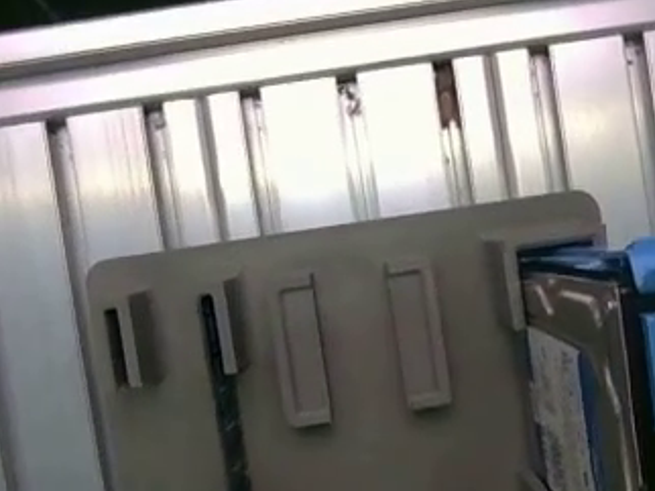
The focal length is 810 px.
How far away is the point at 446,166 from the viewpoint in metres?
0.33

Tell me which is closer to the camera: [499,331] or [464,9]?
[499,331]

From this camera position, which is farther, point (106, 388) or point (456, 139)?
point (456, 139)

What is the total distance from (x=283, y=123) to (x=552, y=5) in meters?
0.12

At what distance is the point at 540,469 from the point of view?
30.6 centimetres

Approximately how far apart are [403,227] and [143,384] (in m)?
0.12

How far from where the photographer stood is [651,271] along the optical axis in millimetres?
164

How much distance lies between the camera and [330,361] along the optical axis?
0.32 m

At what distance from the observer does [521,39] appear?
1.075 ft

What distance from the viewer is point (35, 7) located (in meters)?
1.20

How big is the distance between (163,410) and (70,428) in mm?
42

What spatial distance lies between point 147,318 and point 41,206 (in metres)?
0.07

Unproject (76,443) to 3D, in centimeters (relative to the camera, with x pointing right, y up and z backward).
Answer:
(-10.3, -8.1, -34.1)

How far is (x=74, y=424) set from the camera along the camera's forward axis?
34.1cm

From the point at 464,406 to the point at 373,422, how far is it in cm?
3.7

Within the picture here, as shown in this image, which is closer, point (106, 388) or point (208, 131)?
point (106, 388)

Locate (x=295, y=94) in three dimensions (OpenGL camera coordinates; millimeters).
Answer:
(-12, 62, -335)

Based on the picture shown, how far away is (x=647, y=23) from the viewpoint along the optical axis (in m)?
0.33

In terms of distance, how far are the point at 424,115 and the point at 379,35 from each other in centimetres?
3.8

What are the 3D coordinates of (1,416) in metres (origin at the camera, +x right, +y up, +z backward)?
(-0.134, -0.070, -0.344)

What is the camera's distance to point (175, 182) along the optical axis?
33.9 centimetres
